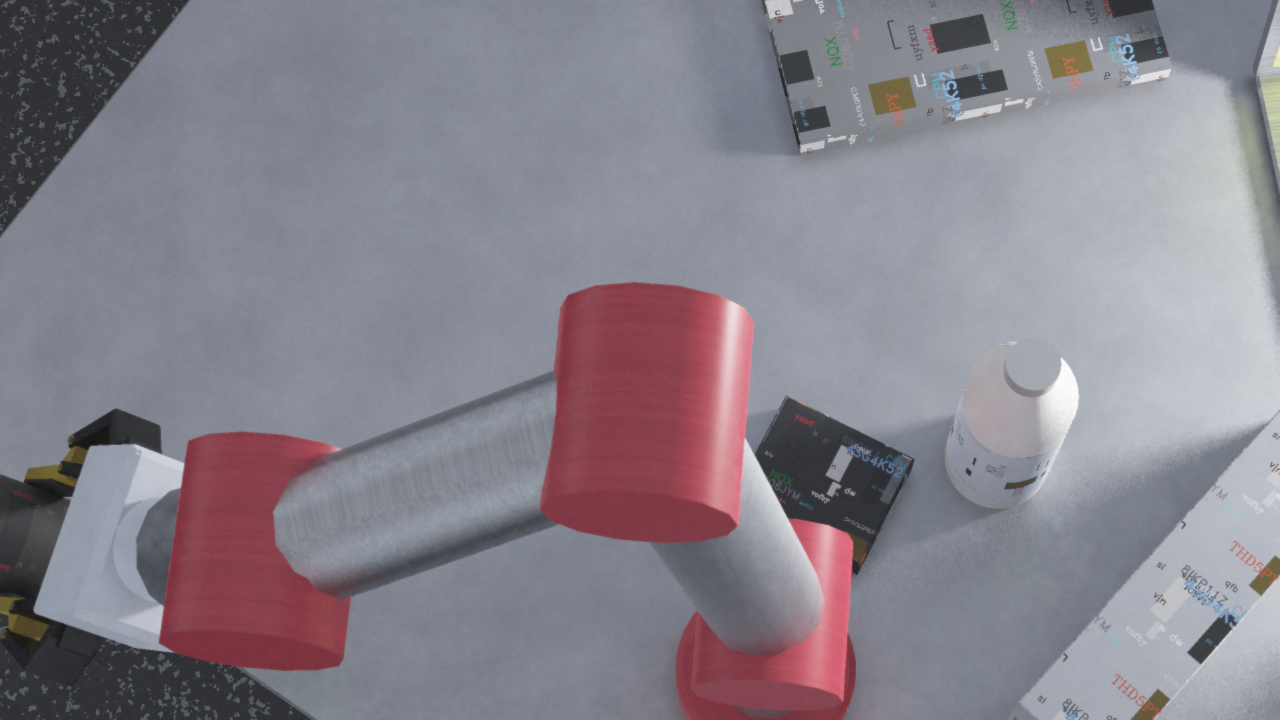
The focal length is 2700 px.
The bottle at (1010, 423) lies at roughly 1.48 m from the camera.
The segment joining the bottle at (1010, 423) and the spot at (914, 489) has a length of 0.15 m.
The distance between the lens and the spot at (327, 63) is 1.72 m.
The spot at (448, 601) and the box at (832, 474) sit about 0.24 m from each other.
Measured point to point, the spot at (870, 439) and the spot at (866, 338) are 0.08 m apart.
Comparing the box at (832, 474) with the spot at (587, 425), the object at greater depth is the box at (832, 474).
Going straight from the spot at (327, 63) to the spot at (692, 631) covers 0.44 m.
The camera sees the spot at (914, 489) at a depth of 1.62 m.
